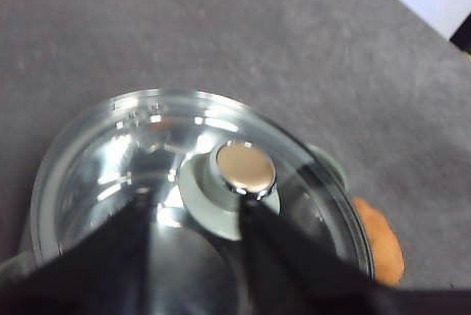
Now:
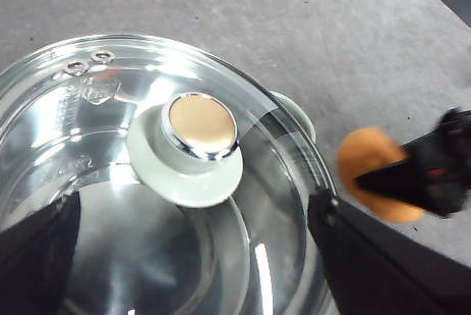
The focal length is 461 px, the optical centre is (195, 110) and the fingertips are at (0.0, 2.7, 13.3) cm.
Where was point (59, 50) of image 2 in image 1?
[120, 102]
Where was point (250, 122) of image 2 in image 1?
[287, 172]
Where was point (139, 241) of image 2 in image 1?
[183, 277]
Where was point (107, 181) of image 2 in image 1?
[154, 222]
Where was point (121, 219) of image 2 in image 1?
[167, 257]
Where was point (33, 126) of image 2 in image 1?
[95, 169]
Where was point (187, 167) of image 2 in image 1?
[231, 205]
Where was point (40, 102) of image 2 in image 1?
[102, 147]
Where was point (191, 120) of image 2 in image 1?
[235, 164]
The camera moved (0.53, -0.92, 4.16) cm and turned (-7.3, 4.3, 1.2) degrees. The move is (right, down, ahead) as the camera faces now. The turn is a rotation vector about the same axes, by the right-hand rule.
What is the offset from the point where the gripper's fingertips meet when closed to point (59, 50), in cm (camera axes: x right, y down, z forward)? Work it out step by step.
Same point in image 1: (120, 102)
Lens distortion: small
Without the rotation = (120, 102) rotated by (7.3, -4.3, -1.2) degrees = (82, 44)
Shift in x = 82 - 59 = 23 px
Pixels from centre = 82 - 195 = -113 px
Depth = (focal length * move right - pixels from centre * move ahead) / shift = (461 * 0.53 - (-113) * 4.16) / 23 = (244.33 - (-470.08)) / 23 = 714.41 / 23 = 31.1 cm
Right of the camera = (x - centre x) * depth / focal length = (59 - 195) * 31.1 / 461 = -9.2 cm
Down from the camera = (y - centre y) * depth / focal length = (50 - 110) * 31.1 / 461 = -4.0 cm
From the fingertips = (right, down, depth) - fingertips = (-9.2, -4.0, 31.1) - (0.0, 2.7, 13.3) = (-9.2, -6.7, 17.8) cm
Between the fingers? no
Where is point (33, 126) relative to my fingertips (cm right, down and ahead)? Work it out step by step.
Same point in image 1: (95, 169)
Lens distortion: small
Without the rotation = (95, 169) rotated by (7.3, -4.3, -1.2) degrees = (60, 113)
Shift in x = 60 - 33 = 27 px
Pixels from centre = 60 - 195 = -135 px
Depth = (focal length * move right - pixels from centre * move ahead) / shift = (461 * 0.53 - (-135) * 4.16) / 27 = (244.33 - (-561.6)) / 27 = 805.93 / 27 = 29.8 cm
Right of the camera = (x - centre x) * depth / focal length = (33 - 195) * 29.8 / 461 = -10.5 cm
Down from the camera = (y - centre y) * depth / focal length = (126 - 110) * 29.8 / 461 = 1.0 cm
From the fingertips = (right, down, depth) - fingertips = (-10.5, 1.0, 29.8) - (0.0, 2.7, 13.3) = (-10.5, -1.7, 16.5) cm
Between the fingers? no
